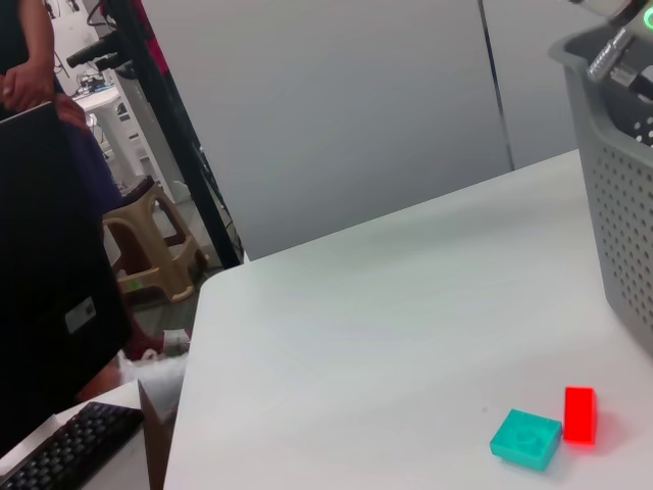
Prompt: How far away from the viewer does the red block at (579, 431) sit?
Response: The camera is 0.36 meters from the red block at (579, 431).

